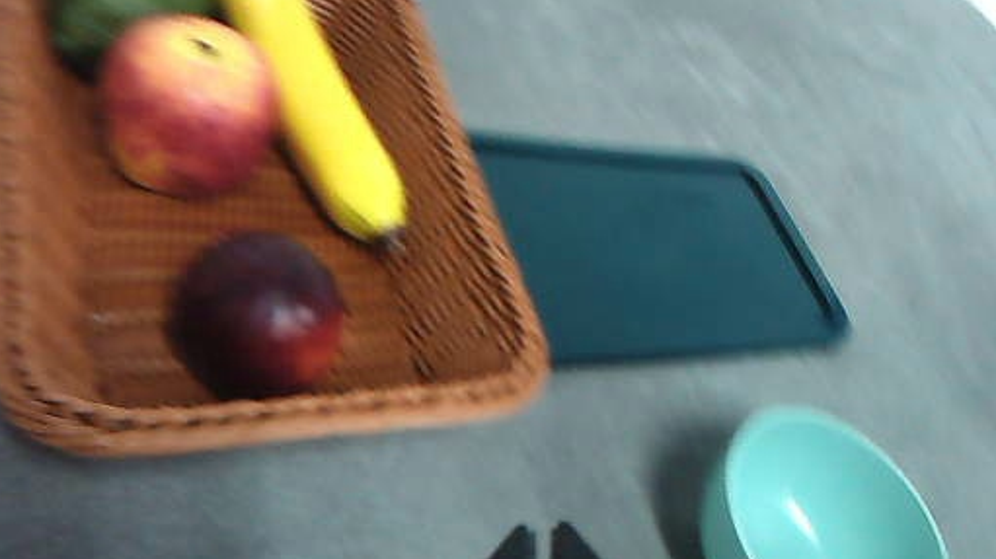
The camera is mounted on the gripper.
the red-orange fruit measured width	6.8 centimetres
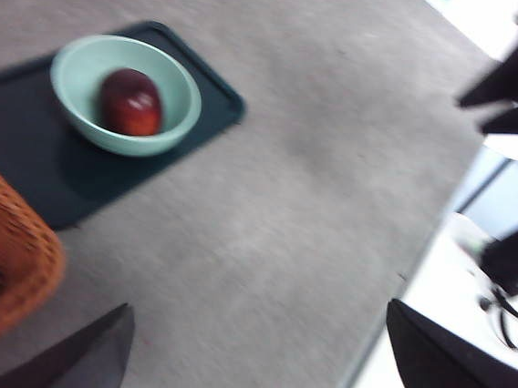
the bowl measured width	12.5 centimetres
